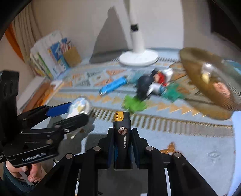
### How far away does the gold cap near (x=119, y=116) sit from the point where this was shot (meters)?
It's about 0.12 meters away.

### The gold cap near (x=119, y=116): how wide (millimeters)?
I'd estimate 13 millimeters.

